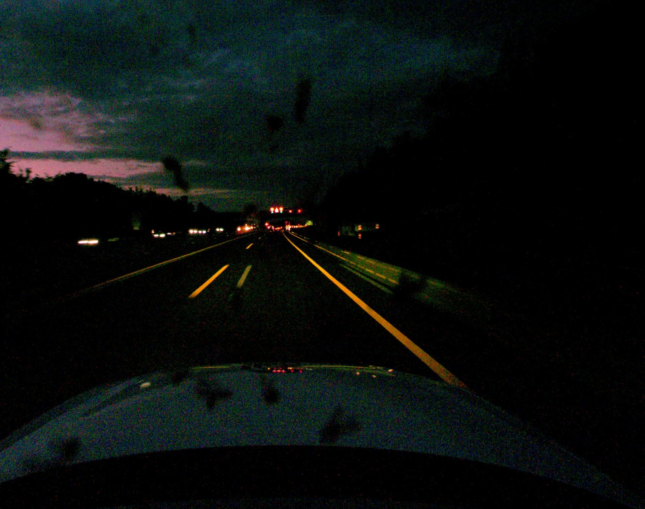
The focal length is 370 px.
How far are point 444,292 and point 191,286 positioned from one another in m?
5.89

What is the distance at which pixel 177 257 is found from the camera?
1744 centimetres

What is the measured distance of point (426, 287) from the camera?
7.27m

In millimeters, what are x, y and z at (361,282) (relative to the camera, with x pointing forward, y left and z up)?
(9936, -1001, -705)

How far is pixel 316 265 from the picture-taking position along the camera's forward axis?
13.9 meters

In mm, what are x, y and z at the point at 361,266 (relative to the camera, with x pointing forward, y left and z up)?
(11904, -1196, -378)

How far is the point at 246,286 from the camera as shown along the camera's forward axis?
9215 mm

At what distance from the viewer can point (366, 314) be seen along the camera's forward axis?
673 centimetres

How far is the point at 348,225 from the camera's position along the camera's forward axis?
37594 millimetres

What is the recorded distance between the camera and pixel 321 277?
1079 centimetres

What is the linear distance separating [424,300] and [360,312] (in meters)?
1.29

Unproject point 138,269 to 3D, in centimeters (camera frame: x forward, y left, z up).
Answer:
(1237, 657, -58)

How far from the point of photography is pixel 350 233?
3773 centimetres

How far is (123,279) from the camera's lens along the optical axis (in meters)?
10.1
